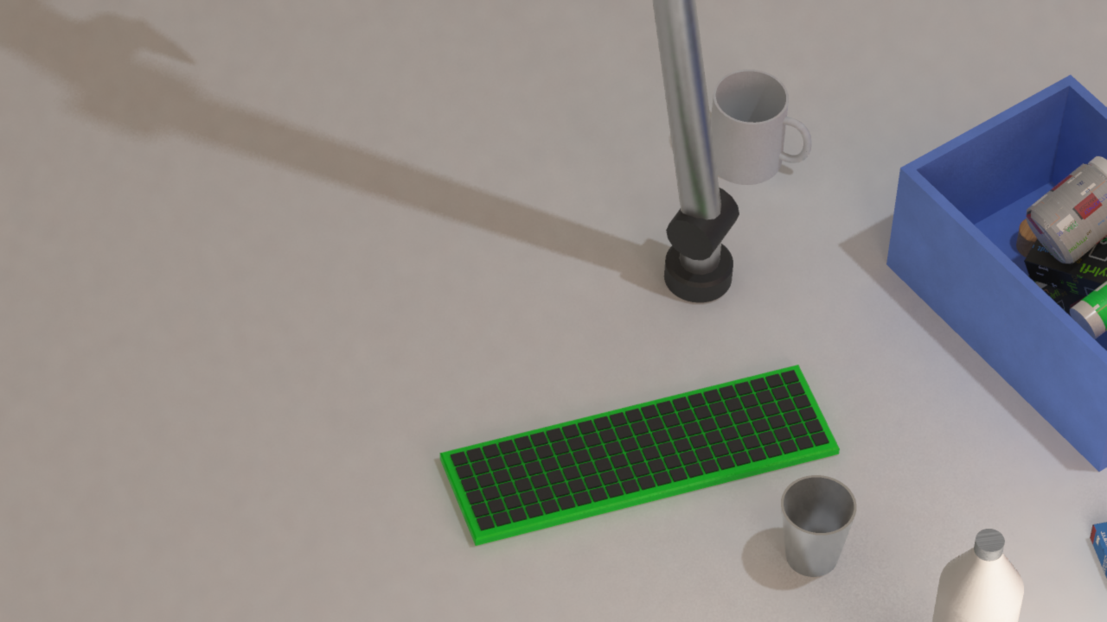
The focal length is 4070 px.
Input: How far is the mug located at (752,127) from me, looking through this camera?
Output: 4.80 m
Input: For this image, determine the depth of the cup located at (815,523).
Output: 4.52 m
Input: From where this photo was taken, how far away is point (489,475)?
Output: 4.56 m
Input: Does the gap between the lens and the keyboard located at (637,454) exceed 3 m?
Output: yes
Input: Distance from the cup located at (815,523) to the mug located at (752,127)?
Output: 0.54 m
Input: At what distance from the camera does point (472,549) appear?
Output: 4.51 m
